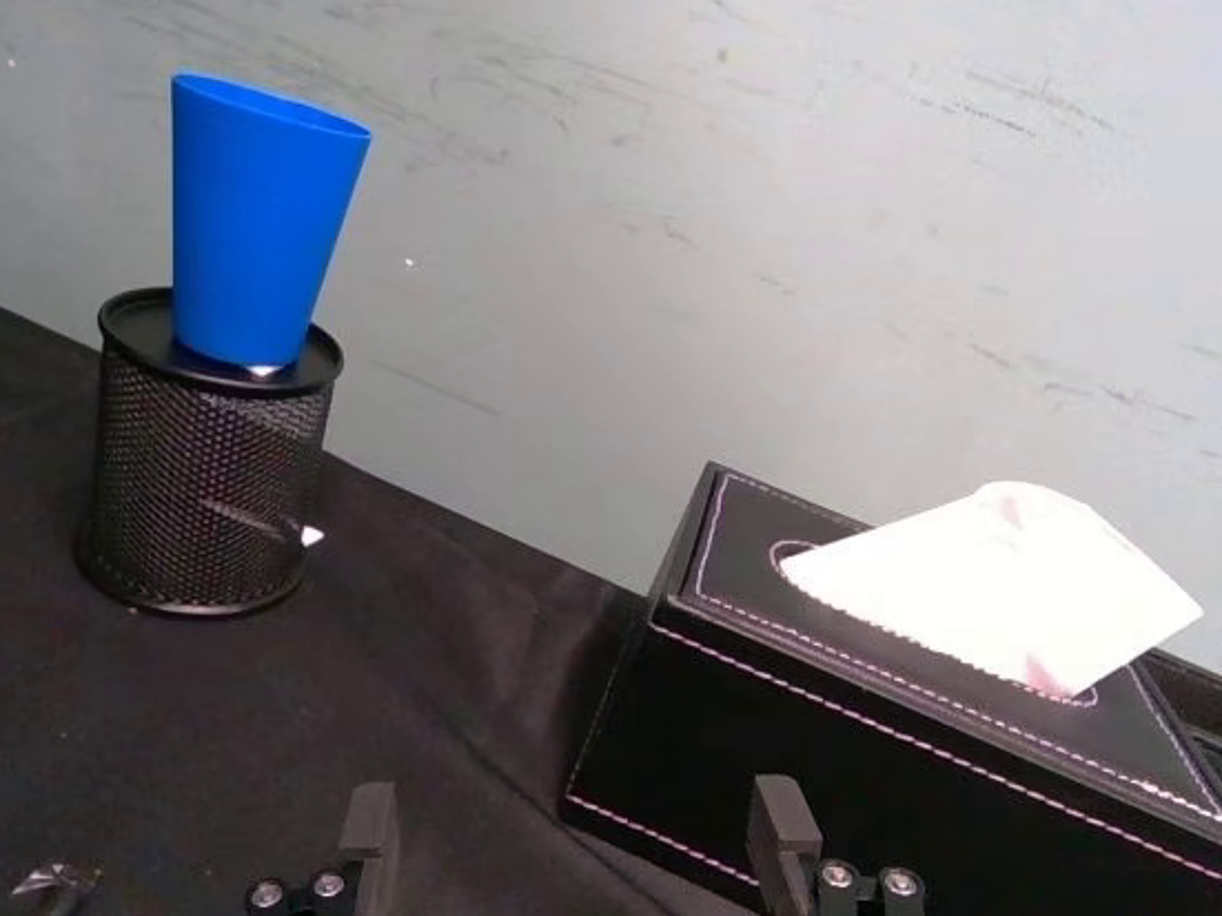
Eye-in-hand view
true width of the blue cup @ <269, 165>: 2 inches
